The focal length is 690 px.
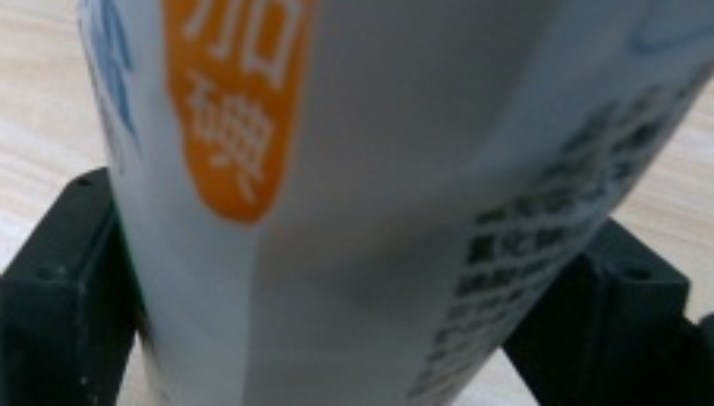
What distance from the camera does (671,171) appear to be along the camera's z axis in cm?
20.6

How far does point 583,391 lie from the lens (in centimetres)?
8.1

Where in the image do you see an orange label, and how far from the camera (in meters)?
(243, 77), 0.041 meters

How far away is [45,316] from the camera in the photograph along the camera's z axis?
0.217 ft

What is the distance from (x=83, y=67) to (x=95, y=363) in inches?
5.07

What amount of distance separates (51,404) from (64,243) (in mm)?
17

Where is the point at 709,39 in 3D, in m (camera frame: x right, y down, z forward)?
(0.020, -0.009, 0.042)

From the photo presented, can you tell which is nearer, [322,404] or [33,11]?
[322,404]

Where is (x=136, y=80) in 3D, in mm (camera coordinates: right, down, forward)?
(-16, -9, 47)

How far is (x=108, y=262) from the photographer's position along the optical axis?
75mm

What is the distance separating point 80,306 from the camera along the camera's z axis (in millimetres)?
67

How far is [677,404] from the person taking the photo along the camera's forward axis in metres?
0.08

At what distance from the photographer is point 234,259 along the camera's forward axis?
52mm

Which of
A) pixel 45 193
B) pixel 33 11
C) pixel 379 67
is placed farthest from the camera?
pixel 33 11

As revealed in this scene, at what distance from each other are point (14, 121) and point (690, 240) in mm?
177

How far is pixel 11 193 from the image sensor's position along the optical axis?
150mm

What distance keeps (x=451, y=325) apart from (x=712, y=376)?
0.03m

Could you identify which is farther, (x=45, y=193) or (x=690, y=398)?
(x=45, y=193)
